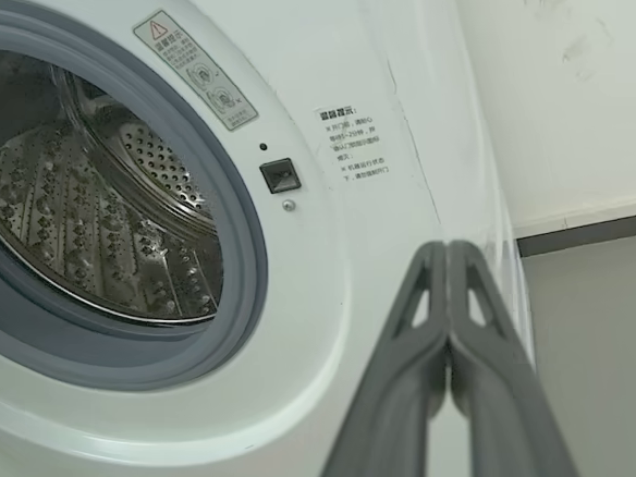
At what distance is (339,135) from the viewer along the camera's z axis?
0.333 meters

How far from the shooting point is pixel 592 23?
0.776m

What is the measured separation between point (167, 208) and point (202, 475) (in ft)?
1.540

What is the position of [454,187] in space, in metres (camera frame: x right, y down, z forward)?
(0.109, -0.041, 0.422)

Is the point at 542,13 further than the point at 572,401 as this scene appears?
Yes

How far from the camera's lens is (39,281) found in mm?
636

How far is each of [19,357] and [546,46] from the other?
0.809 meters

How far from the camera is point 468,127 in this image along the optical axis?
0.583m

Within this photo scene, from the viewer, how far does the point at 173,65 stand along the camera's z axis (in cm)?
36.3

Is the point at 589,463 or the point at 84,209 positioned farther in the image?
the point at 84,209

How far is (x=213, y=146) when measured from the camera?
389mm

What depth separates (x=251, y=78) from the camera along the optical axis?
1.150ft

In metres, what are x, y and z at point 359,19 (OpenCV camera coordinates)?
(0.023, -0.120, 0.294)

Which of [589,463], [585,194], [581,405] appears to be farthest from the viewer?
[585,194]

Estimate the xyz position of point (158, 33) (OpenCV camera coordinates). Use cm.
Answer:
(-9.5, -12.6, 35.4)

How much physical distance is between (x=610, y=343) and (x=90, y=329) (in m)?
0.680

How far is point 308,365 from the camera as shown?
0.471 m

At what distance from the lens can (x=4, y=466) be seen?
0.645 metres

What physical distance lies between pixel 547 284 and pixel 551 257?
0.089 meters

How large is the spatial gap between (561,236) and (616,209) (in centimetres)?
11.7

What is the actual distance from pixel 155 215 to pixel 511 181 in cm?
60.4

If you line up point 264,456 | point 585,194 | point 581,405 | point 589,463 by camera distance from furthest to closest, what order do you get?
1. point 585,194
2. point 581,405
3. point 589,463
4. point 264,456

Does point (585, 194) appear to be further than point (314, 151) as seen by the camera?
Yes
